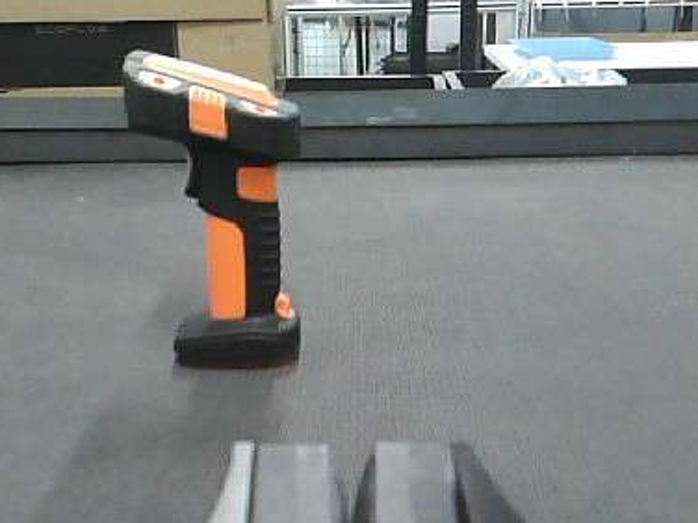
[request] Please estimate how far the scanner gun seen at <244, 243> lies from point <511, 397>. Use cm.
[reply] 16.8
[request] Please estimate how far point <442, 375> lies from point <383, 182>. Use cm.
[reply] 45.6
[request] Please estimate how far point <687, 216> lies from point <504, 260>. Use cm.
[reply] 20.3
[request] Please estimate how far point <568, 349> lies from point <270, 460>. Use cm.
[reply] 46.9
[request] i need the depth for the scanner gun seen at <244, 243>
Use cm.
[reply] 50.3
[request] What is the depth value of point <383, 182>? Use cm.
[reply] 95.8
